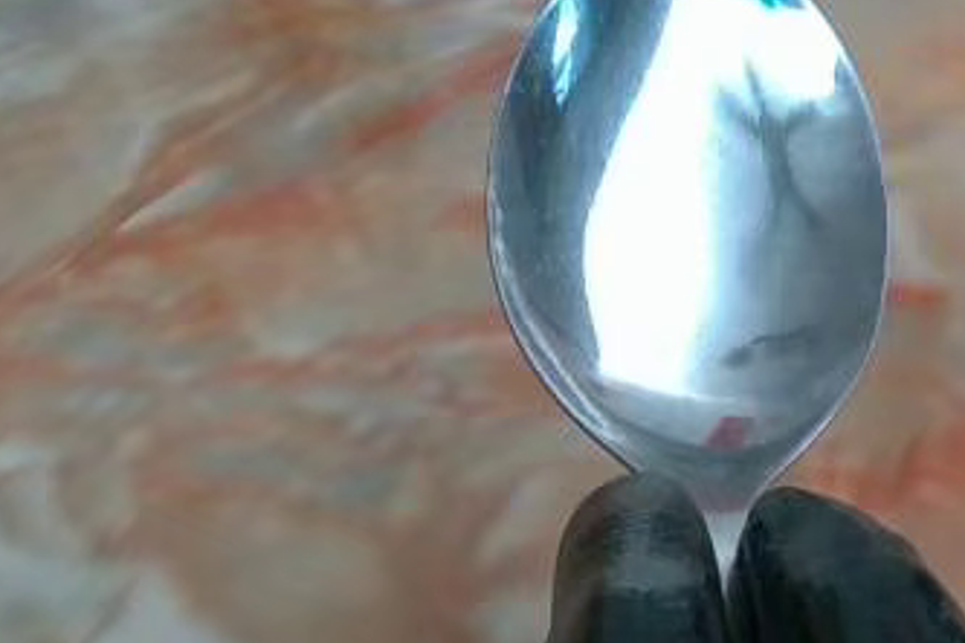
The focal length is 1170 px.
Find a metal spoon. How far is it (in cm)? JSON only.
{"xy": [682, 207], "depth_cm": 11.8}
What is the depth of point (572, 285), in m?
0.117
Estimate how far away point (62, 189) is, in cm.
28.1
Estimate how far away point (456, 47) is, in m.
0.316
